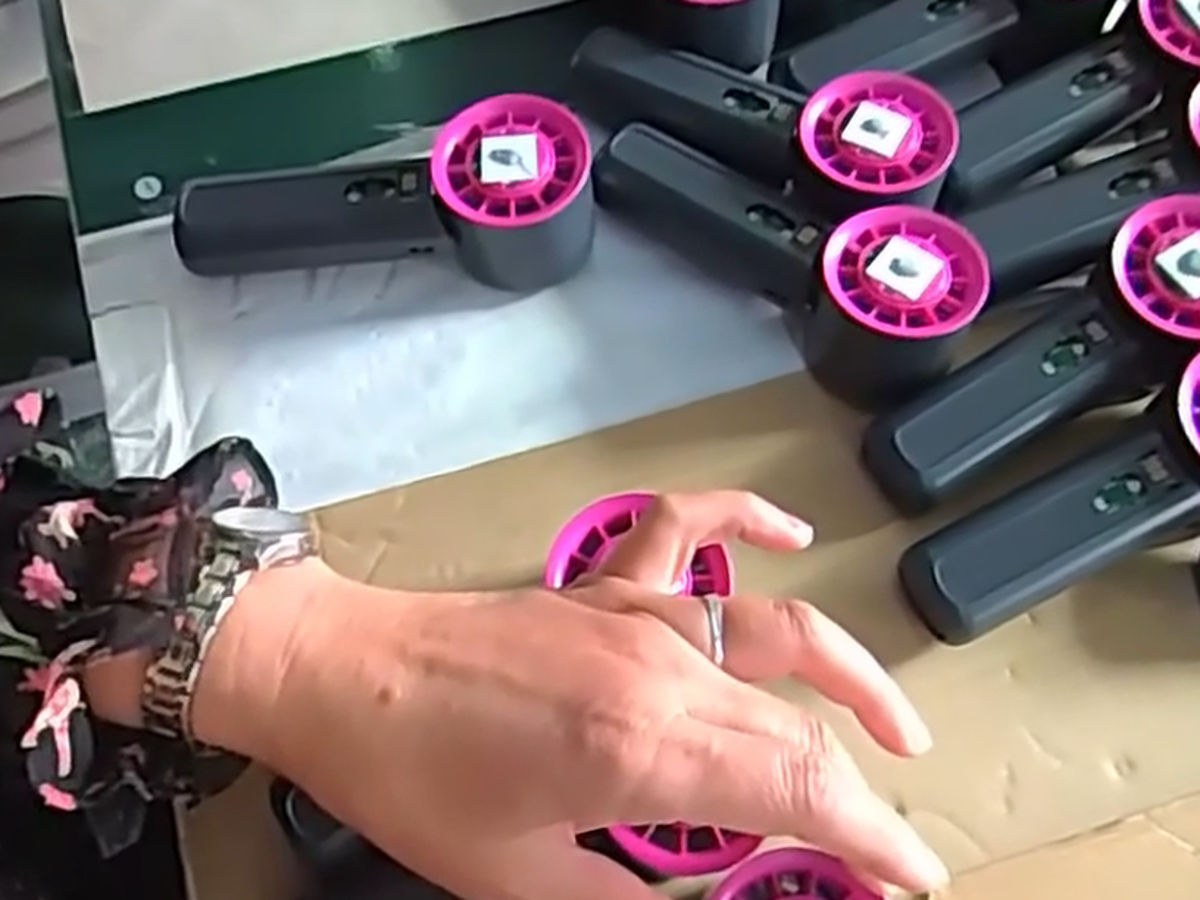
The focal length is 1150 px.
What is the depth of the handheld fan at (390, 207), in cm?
43.9
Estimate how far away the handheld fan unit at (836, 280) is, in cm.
44.1
